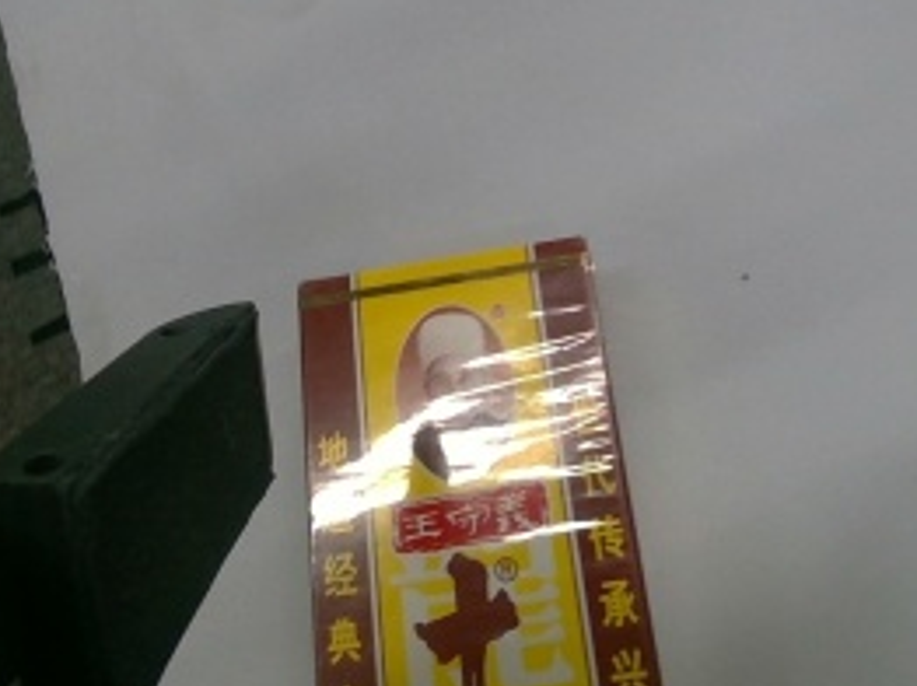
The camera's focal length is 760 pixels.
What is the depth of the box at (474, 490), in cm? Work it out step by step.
Real size ~ 5.7 cm
Endpoints: (312, 512), (621, 471)
Apparent size = sqrt((621 - 312)**2 + (512 - 471)**2) = 312 px
Distance from the camera = focal length * real size / apparent size = 760 * 5.7 / 312 = 13.9 cm
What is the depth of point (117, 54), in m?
0.205
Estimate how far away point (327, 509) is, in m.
0.139
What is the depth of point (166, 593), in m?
0.072
